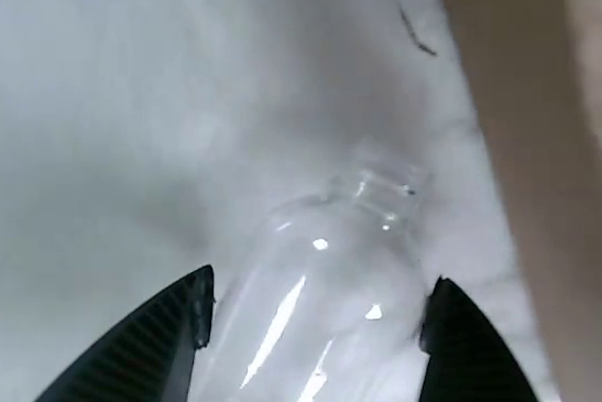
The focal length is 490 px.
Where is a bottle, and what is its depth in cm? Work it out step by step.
Location: (321, 306)
Edge pixels: (226, 294), (379, 381)
Apparent size = √((379 - 226)² + (381 - 294)²) = 176 px
Real size ≈ 5.5 cm
Distance from the camera = focal length × real size / apparent size = 490 × 5.5 / 176 = 15.3 cm
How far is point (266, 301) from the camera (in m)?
0.148
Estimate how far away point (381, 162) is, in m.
0.135
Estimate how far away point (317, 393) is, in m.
0.156
